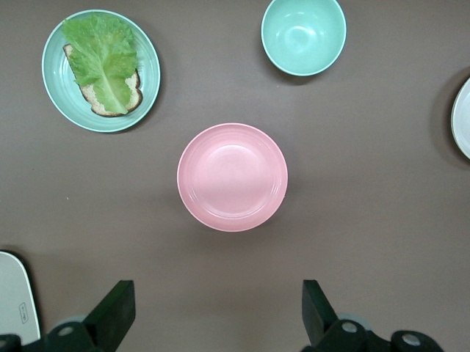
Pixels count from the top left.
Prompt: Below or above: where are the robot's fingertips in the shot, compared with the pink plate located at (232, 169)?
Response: below

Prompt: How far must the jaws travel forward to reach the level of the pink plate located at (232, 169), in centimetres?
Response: 37.1 cm

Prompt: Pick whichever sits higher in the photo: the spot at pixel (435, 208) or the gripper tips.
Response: the spot at pixel (435, 208)

